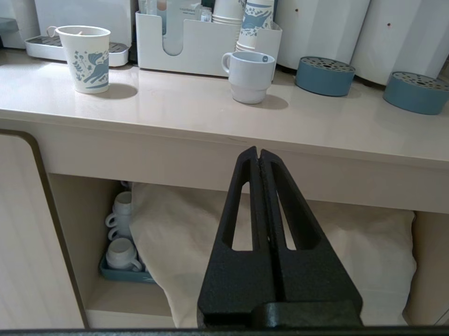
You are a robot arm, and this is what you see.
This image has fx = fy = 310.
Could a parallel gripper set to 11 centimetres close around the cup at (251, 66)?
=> yes
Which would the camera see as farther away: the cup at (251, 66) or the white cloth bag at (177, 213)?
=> white cloth bag
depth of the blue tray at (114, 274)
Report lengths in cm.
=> 75
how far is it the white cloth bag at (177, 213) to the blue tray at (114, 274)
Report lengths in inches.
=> 9
